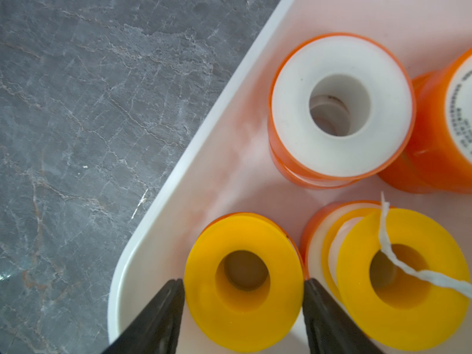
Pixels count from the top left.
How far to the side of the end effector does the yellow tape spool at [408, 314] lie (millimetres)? 75 mm to the right
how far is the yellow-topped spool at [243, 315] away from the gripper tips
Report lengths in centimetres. 1.1 cm
